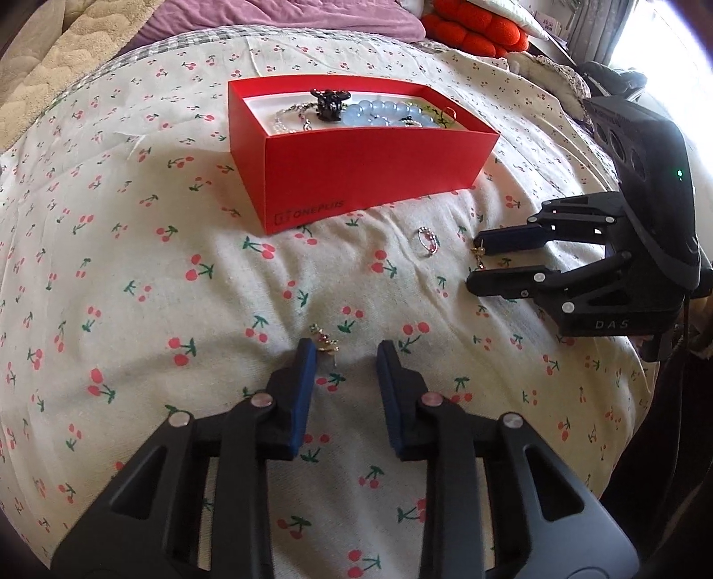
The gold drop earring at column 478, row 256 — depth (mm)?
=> 167 mm.
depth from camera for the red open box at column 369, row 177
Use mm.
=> 142 mm.
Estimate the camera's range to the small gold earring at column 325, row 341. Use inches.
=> 4.5 in.
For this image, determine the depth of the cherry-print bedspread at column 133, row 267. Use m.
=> 0.105 m.
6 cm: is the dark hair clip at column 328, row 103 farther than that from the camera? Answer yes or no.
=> Yes.
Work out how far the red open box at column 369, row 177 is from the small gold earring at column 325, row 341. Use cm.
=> 8.9 cm.
